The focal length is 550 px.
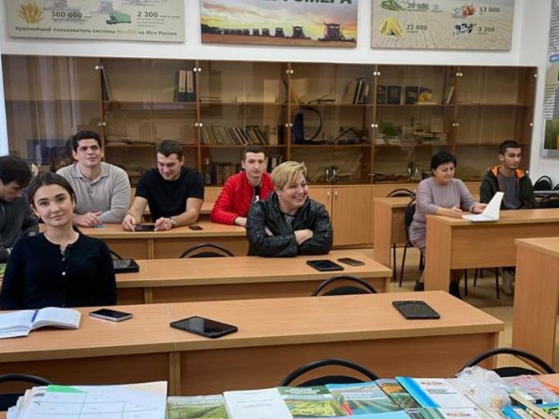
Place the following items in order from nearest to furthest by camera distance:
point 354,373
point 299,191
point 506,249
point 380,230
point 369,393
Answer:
point 369,393, point 354,373, point 299,191, point 506,249, point 380,230

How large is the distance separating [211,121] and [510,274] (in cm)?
371

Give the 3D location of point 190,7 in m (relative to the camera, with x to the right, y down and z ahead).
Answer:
(-1.03, -2.35, 6.36)

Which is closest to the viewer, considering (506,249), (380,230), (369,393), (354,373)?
(369,393)

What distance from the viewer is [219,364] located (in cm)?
214

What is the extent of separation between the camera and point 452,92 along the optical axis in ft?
23.1

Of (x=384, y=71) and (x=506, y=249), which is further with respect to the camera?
(x=384, y=71)

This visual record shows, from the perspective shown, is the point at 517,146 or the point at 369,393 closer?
the point at 369,393

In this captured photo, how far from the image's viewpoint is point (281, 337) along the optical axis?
2.12 meters

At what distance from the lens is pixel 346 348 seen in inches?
86.9

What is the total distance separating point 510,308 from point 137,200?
3.26 metres

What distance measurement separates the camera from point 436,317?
7.60 ft

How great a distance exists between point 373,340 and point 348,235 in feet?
15.2

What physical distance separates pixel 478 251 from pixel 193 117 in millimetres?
3622

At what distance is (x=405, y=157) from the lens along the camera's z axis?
7105mm

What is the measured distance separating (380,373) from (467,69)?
5.75 meters

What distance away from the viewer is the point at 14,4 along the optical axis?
5908 millimetres

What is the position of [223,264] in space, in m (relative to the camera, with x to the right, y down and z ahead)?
(-0.33, 0.32, 3.19)

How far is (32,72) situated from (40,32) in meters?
0.45

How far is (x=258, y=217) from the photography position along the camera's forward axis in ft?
10.8

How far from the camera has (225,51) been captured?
6.56 meters

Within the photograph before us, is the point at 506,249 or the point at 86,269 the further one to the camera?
the point at 506,249

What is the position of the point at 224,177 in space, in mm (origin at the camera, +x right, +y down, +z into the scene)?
(-668, -390, 6605)
